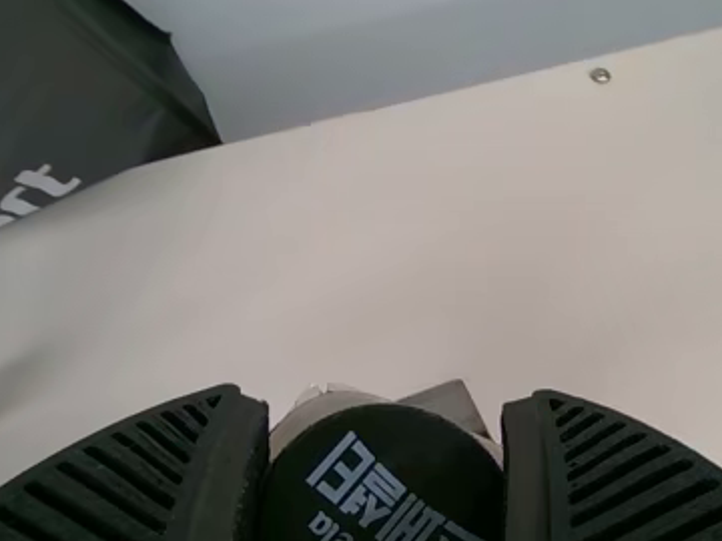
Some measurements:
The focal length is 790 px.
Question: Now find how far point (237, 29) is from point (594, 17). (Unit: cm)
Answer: 36.4 centimetres.

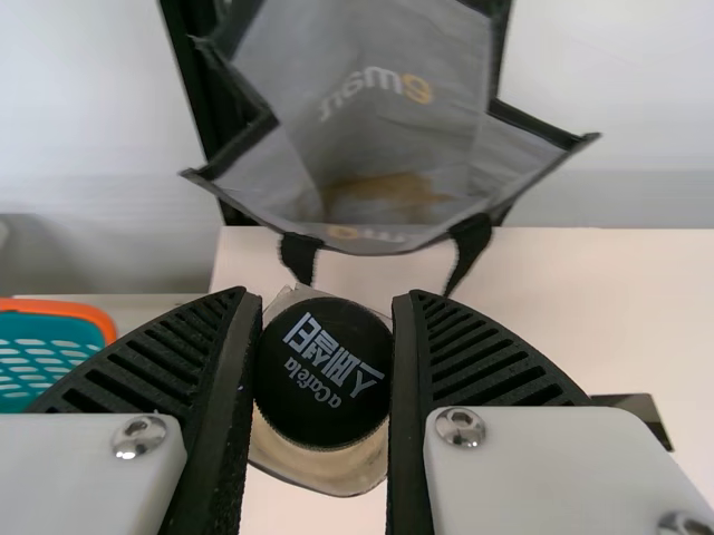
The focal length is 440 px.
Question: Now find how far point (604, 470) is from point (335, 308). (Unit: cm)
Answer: 7.0 centimetres.

